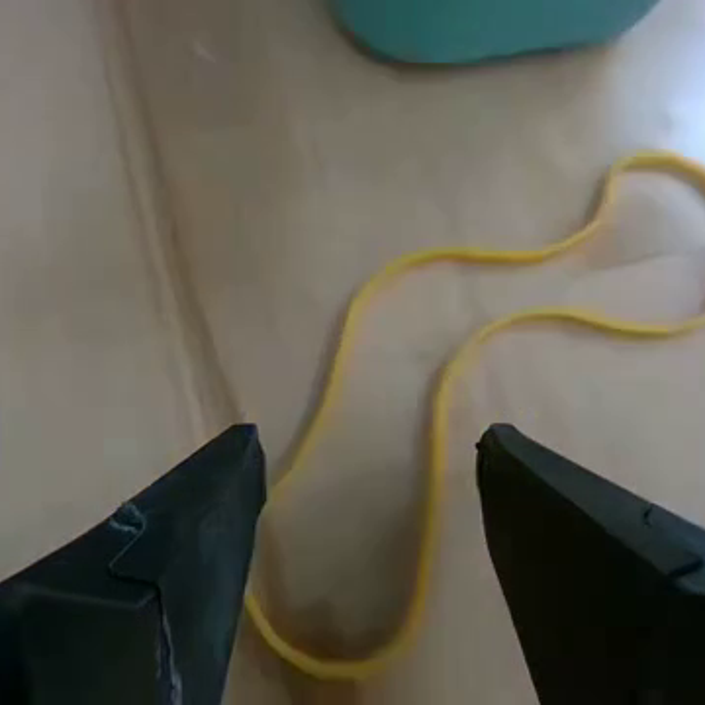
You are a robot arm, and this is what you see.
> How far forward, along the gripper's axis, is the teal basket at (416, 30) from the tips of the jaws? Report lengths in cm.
6.4 cm
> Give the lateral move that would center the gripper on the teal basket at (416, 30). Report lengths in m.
0.012 m to the right
